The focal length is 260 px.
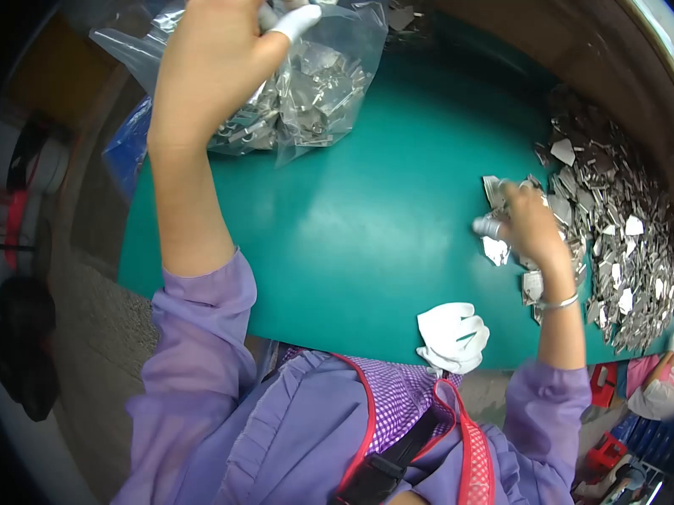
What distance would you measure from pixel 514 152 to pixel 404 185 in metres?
0.225

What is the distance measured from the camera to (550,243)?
7.98 inches

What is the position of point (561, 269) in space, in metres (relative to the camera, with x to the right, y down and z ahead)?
(0.233, 0.017, 0.195)

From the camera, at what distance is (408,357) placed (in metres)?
0.320

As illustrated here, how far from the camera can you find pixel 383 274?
32.5 cm

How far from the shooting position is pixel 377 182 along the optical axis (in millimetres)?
326

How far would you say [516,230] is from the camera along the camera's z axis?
242 millimetres

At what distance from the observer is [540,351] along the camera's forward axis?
0.236m

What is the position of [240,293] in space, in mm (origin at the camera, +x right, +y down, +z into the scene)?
(-99, 41, 250)

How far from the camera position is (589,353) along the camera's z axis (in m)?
0.341

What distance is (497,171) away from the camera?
0.337m

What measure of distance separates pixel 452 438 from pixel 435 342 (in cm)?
15.0

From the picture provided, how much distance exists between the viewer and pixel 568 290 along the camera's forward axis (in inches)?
7.66

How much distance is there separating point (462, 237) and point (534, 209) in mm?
118

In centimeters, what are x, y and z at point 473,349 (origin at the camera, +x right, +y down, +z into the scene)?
(19.0, 13.8, 31.0)
